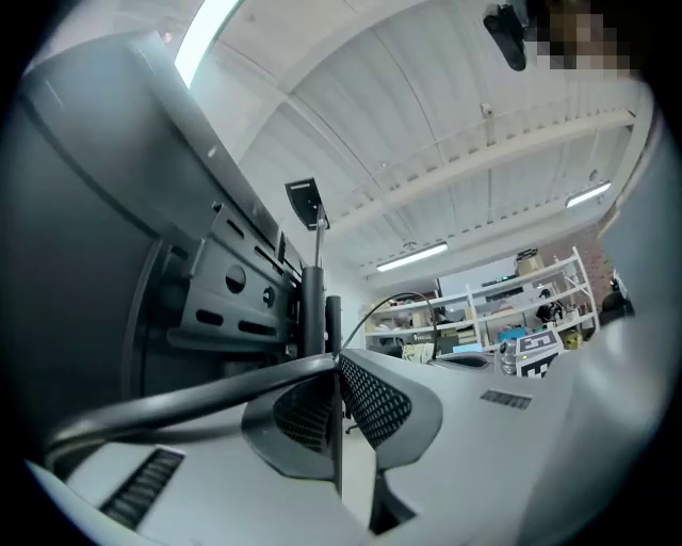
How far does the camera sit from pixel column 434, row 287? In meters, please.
The depth is 3.79 m.
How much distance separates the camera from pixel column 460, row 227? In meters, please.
2.36 m from the camera.
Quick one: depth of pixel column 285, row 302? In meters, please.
The camera is 0.26 m from pixel column 285, row 302.
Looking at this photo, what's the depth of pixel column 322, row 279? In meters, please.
That's 0.32 m.
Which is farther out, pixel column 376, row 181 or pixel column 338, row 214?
It would be pixel column 338, row 214.
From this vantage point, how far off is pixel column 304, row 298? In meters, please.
That's 0.30 m.
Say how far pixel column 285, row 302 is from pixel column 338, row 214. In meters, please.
2.18 m or so.
